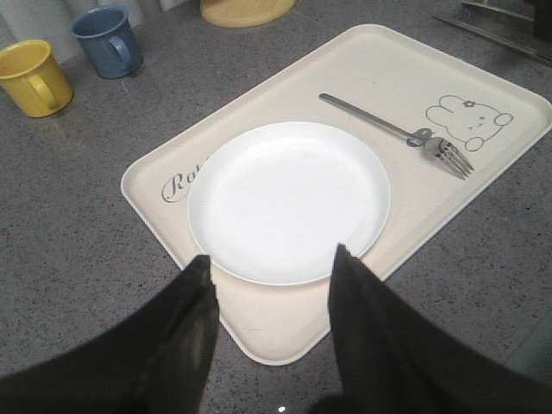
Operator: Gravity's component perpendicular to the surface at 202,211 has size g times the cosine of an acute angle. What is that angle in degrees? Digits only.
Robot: 41
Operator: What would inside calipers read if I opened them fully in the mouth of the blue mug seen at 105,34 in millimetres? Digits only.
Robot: 63
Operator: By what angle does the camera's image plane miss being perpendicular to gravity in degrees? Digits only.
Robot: 37
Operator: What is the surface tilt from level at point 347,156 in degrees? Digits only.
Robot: 29
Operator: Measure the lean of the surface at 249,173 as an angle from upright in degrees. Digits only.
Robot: 88
